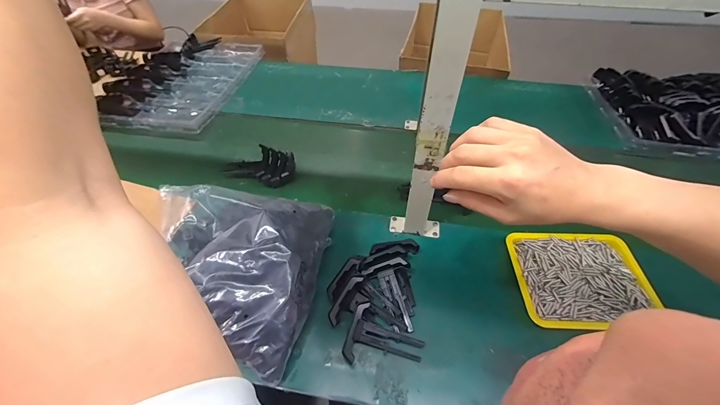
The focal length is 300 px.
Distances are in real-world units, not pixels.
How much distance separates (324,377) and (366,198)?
360mm

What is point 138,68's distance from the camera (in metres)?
0.979

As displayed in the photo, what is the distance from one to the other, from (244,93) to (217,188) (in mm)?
540

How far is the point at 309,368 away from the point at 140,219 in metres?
0.389

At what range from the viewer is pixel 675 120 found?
76.0 cm

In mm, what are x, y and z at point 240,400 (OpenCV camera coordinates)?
(-58, 97, 147)

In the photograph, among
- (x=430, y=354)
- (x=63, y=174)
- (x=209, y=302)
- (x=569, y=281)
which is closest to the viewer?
(x=63, y=174)

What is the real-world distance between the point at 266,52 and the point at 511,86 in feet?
3.002

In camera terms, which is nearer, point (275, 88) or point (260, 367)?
point (260, 367)

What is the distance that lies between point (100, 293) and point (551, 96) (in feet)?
3.829

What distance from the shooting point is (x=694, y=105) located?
2.596 ft

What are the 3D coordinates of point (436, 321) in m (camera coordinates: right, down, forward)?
(0.129, 0.199, 0.508)

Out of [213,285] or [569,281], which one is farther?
[569,281]

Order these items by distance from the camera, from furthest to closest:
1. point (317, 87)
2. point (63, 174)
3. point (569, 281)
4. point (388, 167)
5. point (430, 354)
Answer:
point (317, 87), point (388, 167), point (569, 281), point (430, 354), point (63, 174)

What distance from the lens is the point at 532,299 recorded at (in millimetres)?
506

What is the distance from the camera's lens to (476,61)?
1.584 m

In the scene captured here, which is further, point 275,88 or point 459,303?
point 275,88

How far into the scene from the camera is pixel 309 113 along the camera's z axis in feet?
2.946

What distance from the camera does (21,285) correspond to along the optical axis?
11.5cm

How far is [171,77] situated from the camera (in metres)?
1.001

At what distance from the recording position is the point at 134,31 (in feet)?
4.010

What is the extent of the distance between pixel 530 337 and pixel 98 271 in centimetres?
54.2

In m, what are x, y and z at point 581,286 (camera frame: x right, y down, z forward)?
(0.379, 0.144, 0.518)
